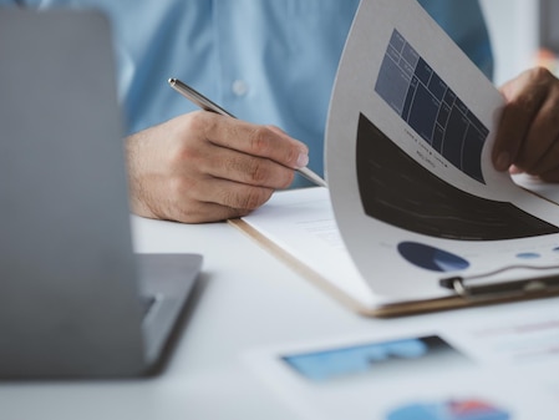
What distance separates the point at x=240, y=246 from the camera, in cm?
121.2
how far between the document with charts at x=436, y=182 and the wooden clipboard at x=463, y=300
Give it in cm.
20.8
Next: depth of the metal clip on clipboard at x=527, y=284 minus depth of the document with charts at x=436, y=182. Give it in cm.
-17.9
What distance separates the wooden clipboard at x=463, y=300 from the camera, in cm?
105.9
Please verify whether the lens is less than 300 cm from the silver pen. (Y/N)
Y
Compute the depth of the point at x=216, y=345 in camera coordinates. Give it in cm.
101.2
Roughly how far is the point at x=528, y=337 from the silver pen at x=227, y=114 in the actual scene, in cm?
38.6
